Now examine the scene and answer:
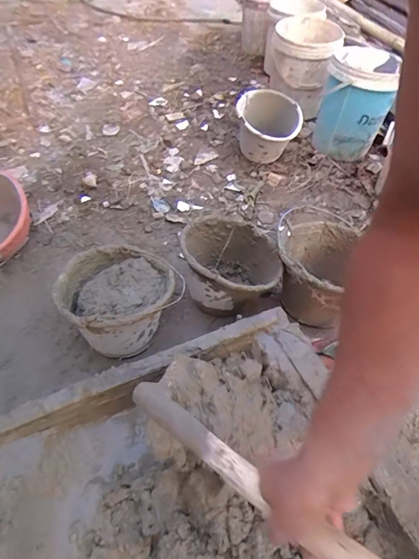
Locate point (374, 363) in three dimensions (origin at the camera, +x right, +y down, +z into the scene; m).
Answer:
(0.136, 0.070, 0.305)

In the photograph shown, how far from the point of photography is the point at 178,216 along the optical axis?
4.693 feet

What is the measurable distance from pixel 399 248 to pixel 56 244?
1.23m

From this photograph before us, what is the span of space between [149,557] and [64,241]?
991 mm

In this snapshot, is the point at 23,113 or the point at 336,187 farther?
the point at 23,113

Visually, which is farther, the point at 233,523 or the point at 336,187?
the point at 336,187

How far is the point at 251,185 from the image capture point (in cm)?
156.1

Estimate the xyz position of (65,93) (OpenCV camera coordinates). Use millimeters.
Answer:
(-763, -983, 1971)

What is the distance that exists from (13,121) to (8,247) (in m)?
0.91

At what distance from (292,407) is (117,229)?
0.89 metres

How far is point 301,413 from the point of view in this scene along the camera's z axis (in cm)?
85.3

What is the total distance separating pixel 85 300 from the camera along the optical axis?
3.108ft

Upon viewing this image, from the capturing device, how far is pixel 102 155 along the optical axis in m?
1.66

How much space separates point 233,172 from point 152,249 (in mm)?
546

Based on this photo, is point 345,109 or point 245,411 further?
point 345,109

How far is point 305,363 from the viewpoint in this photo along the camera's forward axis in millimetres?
910

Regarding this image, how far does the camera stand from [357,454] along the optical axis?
0.32 m

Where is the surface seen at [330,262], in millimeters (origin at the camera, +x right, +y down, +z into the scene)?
(378, -51, 1160)

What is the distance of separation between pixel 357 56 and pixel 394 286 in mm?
1715

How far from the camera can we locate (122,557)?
2.442 feet

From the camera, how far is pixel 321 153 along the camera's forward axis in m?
1.69

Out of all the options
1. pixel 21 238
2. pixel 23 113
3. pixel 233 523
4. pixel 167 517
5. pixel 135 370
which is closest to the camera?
pixel 233 523

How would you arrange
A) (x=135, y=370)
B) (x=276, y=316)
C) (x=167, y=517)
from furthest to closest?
(x=276, y=316), (x=135, y=370), (x=167, y=517)
